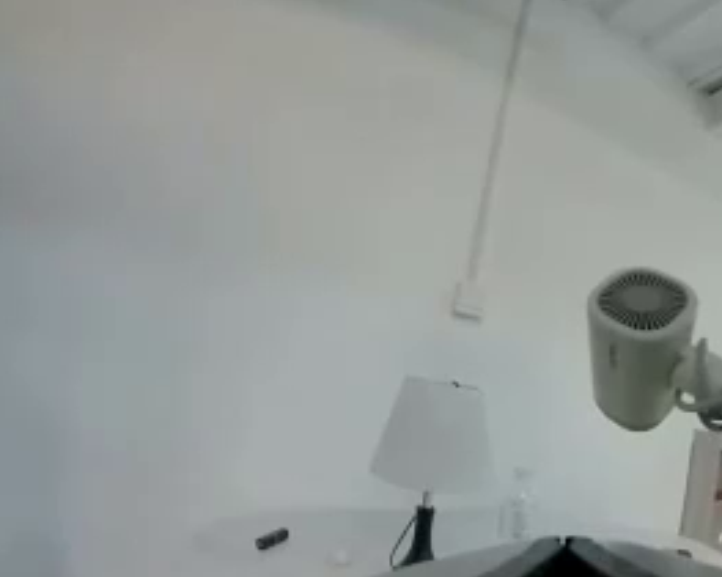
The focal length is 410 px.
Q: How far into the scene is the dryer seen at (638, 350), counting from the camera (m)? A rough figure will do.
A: Looks like 0.20 metres.
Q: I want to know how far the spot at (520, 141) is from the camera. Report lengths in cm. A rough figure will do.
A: 128 centimetres from the camera.
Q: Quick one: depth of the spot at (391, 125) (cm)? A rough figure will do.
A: Somewhere near 124 centimetres.
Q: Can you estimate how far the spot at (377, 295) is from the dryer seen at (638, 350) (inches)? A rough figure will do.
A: My estimate is 38 inches.
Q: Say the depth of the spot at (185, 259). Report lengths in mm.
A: The camera is 1121 millimetres from the spot at (185, 259).
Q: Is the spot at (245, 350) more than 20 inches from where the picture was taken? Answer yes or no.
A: yes
